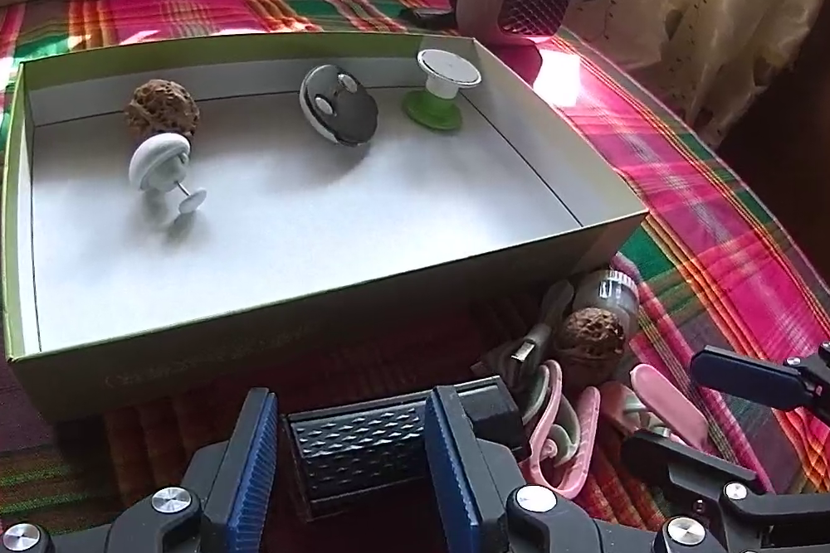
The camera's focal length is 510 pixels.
How wide does the black disc measure, in metres? Leave out the unit.
=> 0.041
the green-and-white spool vs the white knob, which is further away
=> green-and-white spool
Can you see whether the black disc or the walnut is farther from the camera?
=> black disc
the depth at the shallow green box, in metres? Leave out the unit.
=> 0.133
